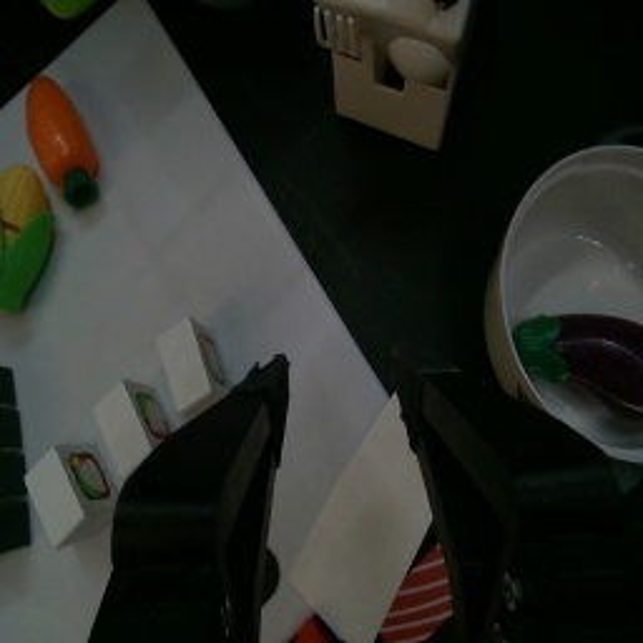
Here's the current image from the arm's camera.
* **white bowl pixel:** (583, 239)
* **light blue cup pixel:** not in this picture
